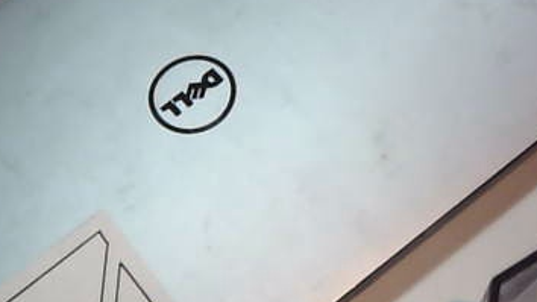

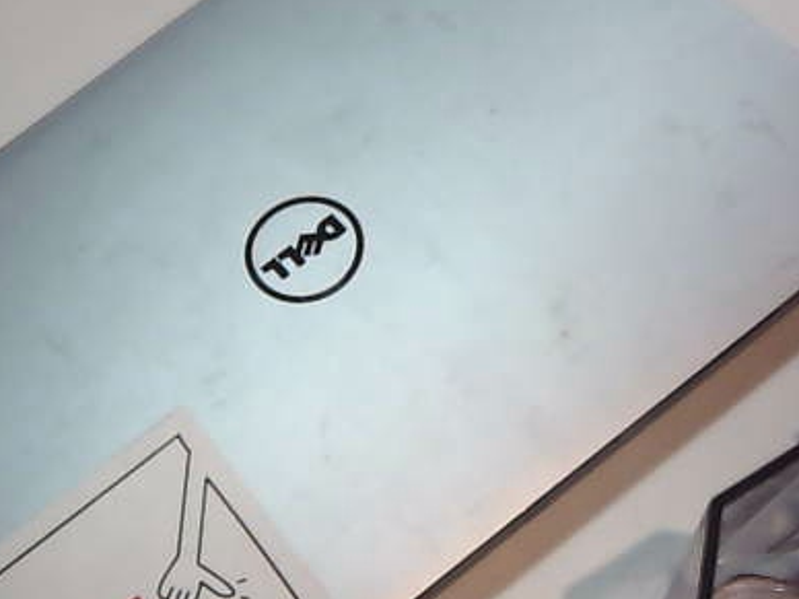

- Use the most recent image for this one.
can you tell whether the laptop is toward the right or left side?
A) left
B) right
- A
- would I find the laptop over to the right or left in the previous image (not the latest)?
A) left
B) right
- A
